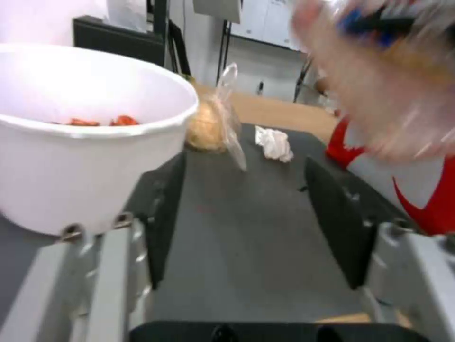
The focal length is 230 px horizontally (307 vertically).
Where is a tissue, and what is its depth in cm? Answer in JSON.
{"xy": [274, 143], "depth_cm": 42.2}
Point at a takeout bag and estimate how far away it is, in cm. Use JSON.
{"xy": [426, 199], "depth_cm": 33.6}
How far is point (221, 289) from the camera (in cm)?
20.8
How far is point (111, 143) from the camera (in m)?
0.169
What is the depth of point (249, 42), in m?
2.981
